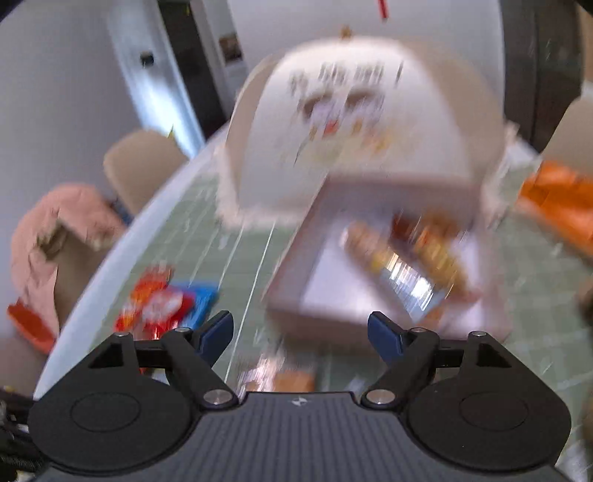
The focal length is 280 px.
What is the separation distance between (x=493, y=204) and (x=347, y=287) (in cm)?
24.2

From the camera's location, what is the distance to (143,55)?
6.307ft

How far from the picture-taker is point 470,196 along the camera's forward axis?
27.3cm

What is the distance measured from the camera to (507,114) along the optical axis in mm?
1307

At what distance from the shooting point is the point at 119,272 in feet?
1.34

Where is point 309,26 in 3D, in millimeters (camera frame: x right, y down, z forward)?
(62, -1419, 1324)

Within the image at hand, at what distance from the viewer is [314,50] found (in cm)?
37.5

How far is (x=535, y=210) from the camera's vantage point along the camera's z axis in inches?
10.85

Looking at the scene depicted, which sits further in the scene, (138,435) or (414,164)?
(414,164)

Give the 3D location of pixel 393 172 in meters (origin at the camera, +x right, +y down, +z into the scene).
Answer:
(0.125, -0.105, 0.346)

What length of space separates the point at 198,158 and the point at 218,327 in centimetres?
72.0

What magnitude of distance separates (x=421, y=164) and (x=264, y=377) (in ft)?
1.05

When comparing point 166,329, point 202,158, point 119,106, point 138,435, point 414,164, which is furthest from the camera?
point 119,106

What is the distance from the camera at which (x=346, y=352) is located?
226mm

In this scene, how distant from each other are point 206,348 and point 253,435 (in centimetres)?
5.9

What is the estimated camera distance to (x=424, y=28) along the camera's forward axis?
1172 millimetres

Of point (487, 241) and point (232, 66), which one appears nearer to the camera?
point (487, 241)

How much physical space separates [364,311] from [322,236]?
10.8cm

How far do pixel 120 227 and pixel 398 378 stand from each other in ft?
3.49

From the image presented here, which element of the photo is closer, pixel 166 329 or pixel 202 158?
pixel 166 329

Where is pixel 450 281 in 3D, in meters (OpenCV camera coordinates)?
(0.140, 0.028, 0.229)

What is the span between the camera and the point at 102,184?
1737 mm

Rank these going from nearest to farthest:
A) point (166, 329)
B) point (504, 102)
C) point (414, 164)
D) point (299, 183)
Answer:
point (166, 329), point (414, 164), point (299, 183), point (504, 102)
